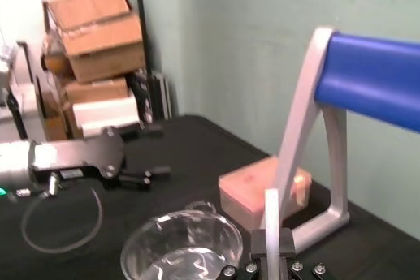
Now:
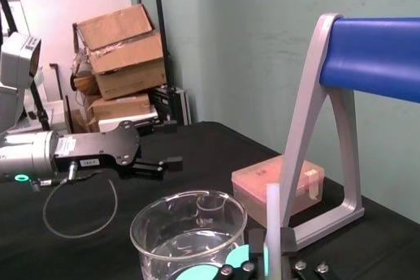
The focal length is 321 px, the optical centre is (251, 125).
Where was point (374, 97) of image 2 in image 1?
hidden
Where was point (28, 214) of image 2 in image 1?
[4, 220]
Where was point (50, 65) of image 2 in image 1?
[18, 44]
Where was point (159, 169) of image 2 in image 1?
[146, 181]
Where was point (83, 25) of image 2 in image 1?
[54, 4]
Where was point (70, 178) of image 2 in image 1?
[51, 192]
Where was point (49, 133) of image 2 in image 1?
[28, 143]
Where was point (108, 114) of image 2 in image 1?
[83, 99]
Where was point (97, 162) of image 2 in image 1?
[79, 173]
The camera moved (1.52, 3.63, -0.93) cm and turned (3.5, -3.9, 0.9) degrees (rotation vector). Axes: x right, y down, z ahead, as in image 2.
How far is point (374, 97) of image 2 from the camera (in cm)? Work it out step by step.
Same point in image 1: hidden, so can't triangulate
Depth by eye ≈ 76.4 cm
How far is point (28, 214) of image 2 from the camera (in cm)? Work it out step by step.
Same point in image 1: (4, 220)
Lens distortion: small
With the camera's turn undone = (4, 220) rotated by (-3.5, 3.9, -0.9) degrees = (34, 240)
Disparity in y = 240 - 214 = 26 px
Pixels from centre = 240 - 125 = 115 px
Depth = (focal length × move down - pixels from centre × move ahead) / disparity = (321 × 3.63 - 115 × (-0.93)) / 26 = (1165.23 - (-106.95)) / 26 = 1272.18 / 26 = 48.9 cm
